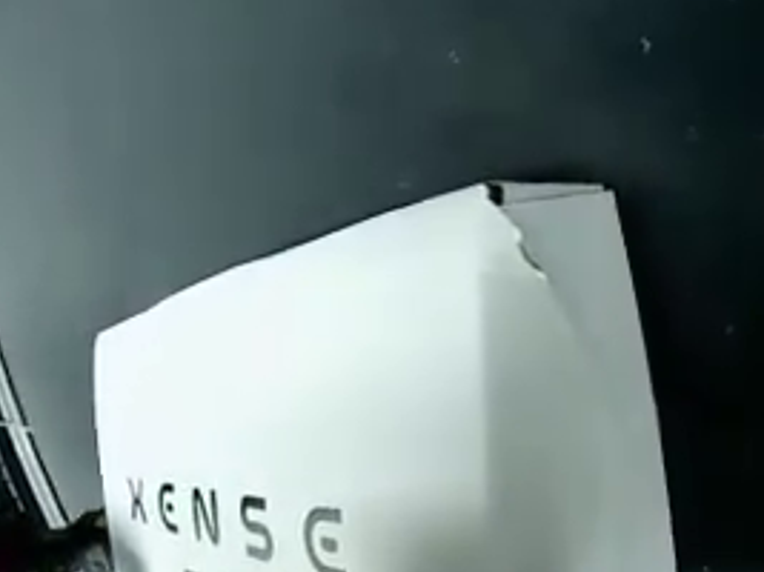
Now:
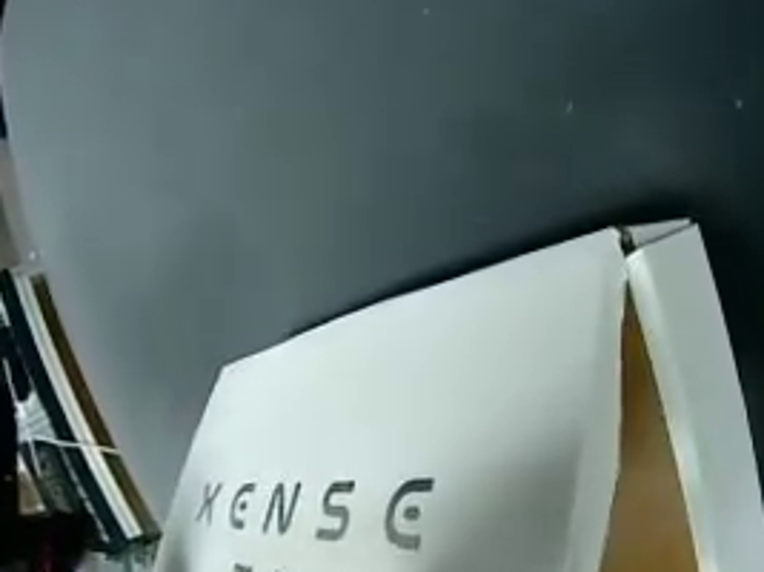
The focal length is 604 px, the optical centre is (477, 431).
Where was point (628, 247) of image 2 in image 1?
[497, 199]
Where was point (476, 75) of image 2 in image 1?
[373, 27]
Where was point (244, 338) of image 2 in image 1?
[134, 306]
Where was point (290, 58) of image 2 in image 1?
[201, 15]
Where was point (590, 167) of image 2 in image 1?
[483, 124]
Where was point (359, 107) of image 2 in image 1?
[257, 64]
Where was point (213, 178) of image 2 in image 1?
[121, 143]
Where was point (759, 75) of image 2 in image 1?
[682, 20]
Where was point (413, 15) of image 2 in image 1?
out of view
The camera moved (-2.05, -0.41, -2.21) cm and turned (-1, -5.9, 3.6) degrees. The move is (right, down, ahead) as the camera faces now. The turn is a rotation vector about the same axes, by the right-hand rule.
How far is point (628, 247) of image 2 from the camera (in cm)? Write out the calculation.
Same point in image 1: (497, 199)
Lens distortion: too large to triangulate
Depth ≈ 12.5 cm
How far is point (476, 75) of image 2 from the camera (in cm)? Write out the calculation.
Same point in image 1: (373, 27)
Lens distortion: too large to triangulate
Depth ≈ 15.7 cm
